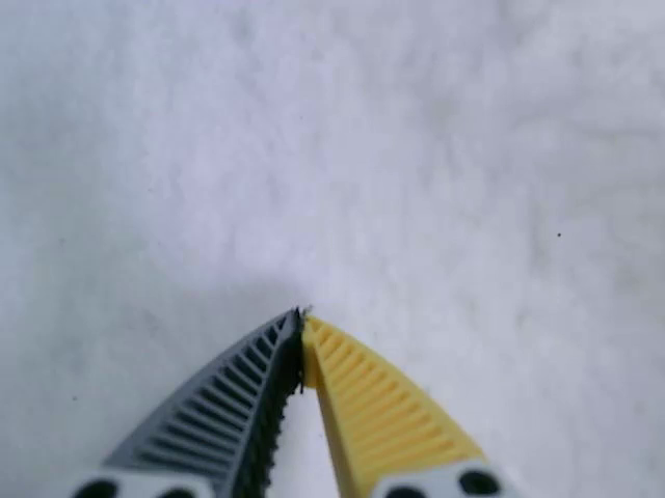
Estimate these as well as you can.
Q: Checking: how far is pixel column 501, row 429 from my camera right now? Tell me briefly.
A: 13.6 cm or so.
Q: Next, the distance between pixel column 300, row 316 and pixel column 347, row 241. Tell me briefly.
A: roughly 2.8 cm
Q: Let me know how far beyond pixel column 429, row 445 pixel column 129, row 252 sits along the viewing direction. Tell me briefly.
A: That's about 6.4 cm.
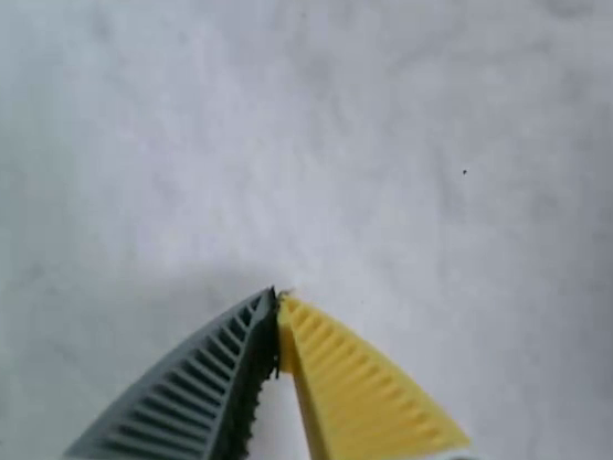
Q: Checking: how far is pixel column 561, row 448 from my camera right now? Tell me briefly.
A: 13.1 cm or so.
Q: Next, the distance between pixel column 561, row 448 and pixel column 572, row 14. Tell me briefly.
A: roughly 12.1 cm
